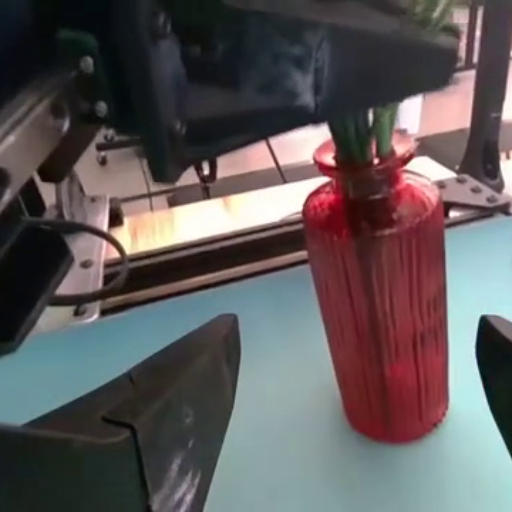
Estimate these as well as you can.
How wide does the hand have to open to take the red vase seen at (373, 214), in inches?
Roughly 1.9 inches.
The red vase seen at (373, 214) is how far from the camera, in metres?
Approximately 0.158 metres.
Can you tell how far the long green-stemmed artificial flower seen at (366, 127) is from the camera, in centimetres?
That's 14.6 centimetres.
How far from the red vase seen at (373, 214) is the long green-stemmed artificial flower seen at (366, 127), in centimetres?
~2.9 centimetres
